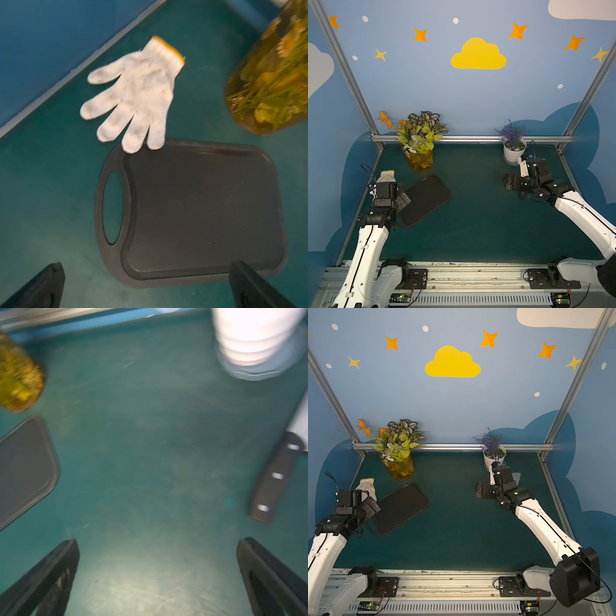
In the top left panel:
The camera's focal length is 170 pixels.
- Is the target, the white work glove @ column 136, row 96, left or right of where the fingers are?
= left
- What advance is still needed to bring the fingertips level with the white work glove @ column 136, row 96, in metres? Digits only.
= 0.231
